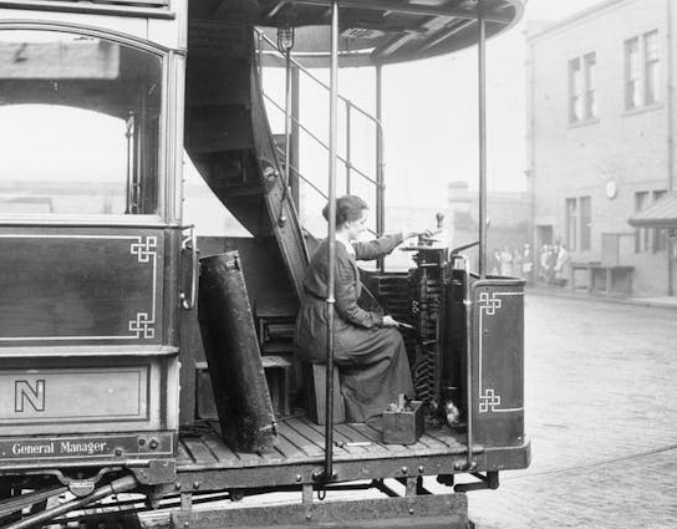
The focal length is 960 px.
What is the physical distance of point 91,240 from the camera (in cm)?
420

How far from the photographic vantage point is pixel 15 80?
13.8ft

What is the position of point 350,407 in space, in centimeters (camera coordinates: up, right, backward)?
(-86, 7, -573)

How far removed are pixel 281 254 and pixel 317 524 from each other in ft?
7.57

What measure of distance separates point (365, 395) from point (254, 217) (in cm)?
153

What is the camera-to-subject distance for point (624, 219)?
86.1 feet

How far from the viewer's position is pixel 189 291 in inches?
176

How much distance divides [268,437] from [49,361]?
3.75 feet

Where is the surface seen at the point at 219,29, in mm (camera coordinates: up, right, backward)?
(1466, -741, -5986)

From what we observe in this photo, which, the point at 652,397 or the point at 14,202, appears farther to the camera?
the point at 652,397

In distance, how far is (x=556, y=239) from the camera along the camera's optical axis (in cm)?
2932

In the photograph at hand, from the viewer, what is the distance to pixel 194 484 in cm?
444

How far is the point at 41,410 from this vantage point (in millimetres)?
4202

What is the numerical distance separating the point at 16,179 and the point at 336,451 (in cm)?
202

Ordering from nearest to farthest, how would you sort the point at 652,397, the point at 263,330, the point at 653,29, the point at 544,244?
the point at 263,330 < the point at 652,397 < the point at 653,29 < the point at 544,244

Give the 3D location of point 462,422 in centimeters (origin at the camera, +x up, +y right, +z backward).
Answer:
(-88, 69, -532)

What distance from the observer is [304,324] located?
5.74m

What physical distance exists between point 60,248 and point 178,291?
55 centimetres

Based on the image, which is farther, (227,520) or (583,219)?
(583,219)

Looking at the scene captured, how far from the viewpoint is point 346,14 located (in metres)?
5.57

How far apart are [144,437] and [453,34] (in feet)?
10.2

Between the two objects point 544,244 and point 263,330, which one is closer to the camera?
point 263,330

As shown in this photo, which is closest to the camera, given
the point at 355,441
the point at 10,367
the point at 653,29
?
the point at 10,367
